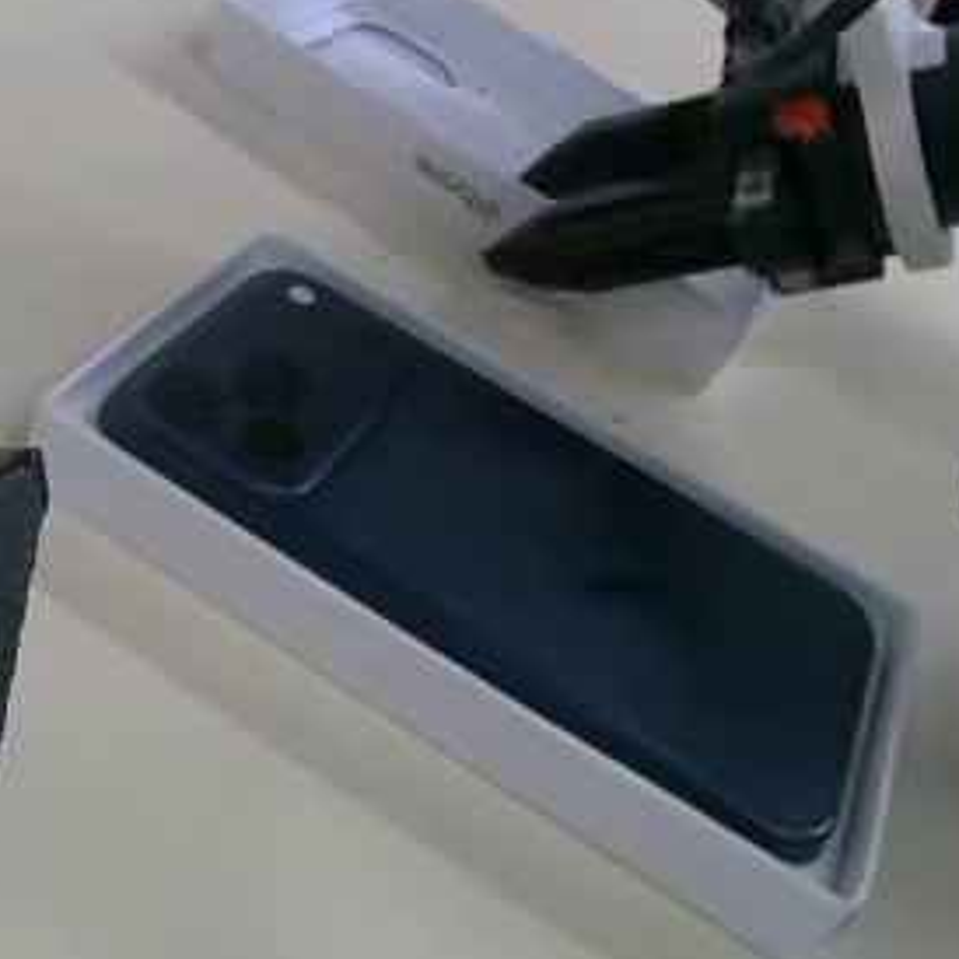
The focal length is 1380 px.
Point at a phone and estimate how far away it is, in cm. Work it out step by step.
Position in the image: (656, 631)
Edges: (168, 343), (855, 749)
Span in the image = sqrt((855 - 168)^2 + (749 - 343)^2) = 798 px
True span: about 15.0 cm
Distance = focal length * true span / span in the image = 1380 * 15.0 / 798 = 25.9 cm
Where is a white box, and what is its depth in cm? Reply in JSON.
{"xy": [782, 908], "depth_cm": 22.8}
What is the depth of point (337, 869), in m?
0.22
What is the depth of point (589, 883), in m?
0.23
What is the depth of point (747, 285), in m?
0.39
